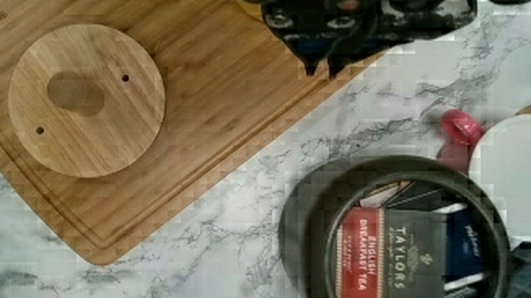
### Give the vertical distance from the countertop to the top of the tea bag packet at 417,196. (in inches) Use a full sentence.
Measured up from the countertop, the highest point of the tea bag packet at 417,196 is at 4.8 in.

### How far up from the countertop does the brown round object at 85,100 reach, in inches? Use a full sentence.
As it sits, the brown round object at 85,100 is 4.4 in tall.

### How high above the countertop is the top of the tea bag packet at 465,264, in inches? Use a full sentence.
Measured up from the countertop, the highest point of the tea bag packet at 465,264 is at 4.8 in.

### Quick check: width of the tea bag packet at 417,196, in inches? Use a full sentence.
In reality, the tea bag packet at 417,196 is 0.9 in wide.

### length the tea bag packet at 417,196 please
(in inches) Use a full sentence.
The actual length of the tea bag packet at 417,196 is close to 1.9 in.

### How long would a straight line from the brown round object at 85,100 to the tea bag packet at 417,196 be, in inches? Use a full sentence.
In the real scene, the brown round object at 85,100 and the tea bag packet at 417,196 are separated by 10.9 in, point to point.

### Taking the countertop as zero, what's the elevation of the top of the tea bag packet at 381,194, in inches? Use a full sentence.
Measured up from the countertop, the highest point of the tea bag packet at 381,194 is at 4.7 in.

